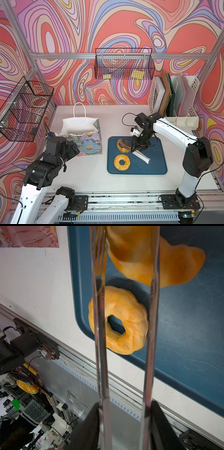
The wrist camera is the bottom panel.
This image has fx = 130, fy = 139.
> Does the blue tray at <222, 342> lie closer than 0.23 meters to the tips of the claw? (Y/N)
Y
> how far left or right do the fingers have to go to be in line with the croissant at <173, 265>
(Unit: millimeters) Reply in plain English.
The horizontal offset in the image from the tool tip to the croissant at <173, 265> is 43 millimeters to the right.
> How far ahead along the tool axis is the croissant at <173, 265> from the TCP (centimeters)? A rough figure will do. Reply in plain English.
Along the gripper's pointing direction, the croissant at <173, 265> lies ahead of the fingertips by 6 centimeters.
